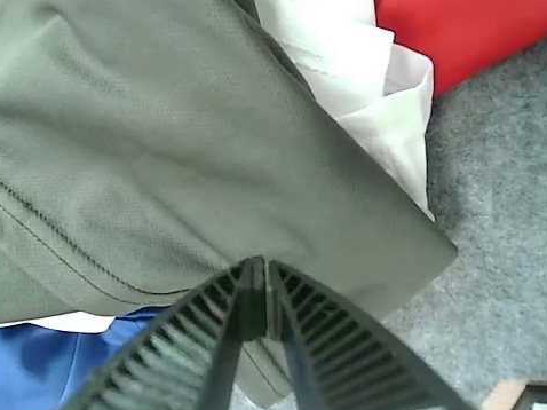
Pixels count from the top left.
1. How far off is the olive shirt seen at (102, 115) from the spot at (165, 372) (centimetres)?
11.0 centimetres
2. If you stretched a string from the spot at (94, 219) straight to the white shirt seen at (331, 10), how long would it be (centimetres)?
11.6 centimetres
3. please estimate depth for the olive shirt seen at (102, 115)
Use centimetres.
17.5 centimetres
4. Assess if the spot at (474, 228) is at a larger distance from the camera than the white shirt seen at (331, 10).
yes
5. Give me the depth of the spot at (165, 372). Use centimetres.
9.0 centimetres
